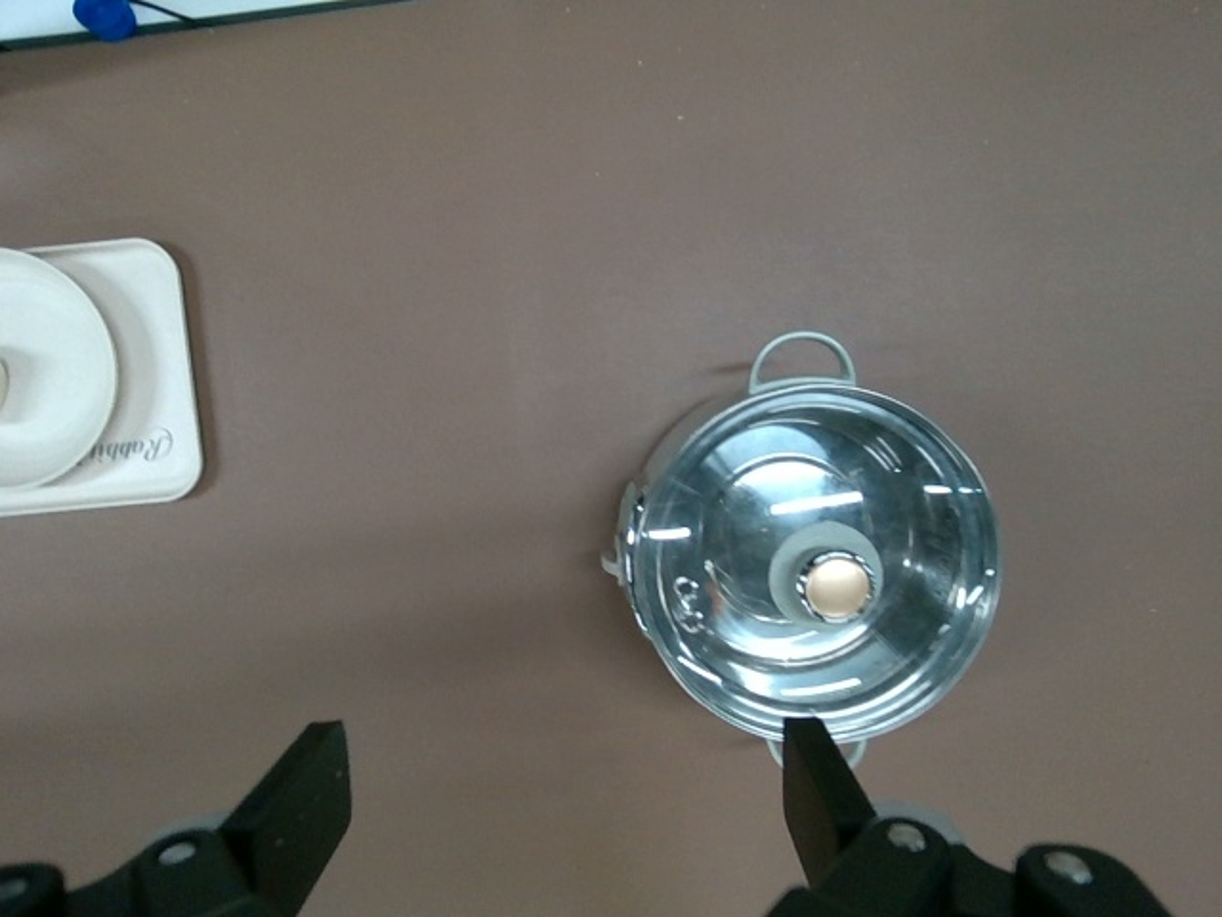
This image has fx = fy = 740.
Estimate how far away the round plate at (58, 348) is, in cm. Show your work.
Physical span ≈ 17.2 cm
Edge pixels: (59, 272), (59, 476)
Span in pixels = 476 - 272 = 204 px
Depth = focal length × physical span / span in pixels = 740 × 17.2 / 204 = 62.4 cm
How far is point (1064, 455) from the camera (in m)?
0.60
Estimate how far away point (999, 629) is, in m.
0.62
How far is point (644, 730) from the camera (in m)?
0.63
